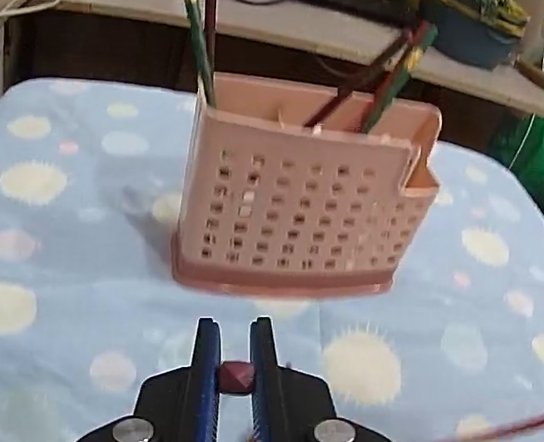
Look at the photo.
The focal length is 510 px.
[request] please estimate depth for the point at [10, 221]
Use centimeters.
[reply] Around 37.3 centimeters
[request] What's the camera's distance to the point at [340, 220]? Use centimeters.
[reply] Around 35.6 centimeters
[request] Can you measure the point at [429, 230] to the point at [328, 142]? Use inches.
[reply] Around 9.6 inches
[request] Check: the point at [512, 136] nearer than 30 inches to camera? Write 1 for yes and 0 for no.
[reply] 0
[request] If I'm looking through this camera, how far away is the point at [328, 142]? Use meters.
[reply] Around 0.310 meters
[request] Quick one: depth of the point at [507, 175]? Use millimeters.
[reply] Around 680 millimeters
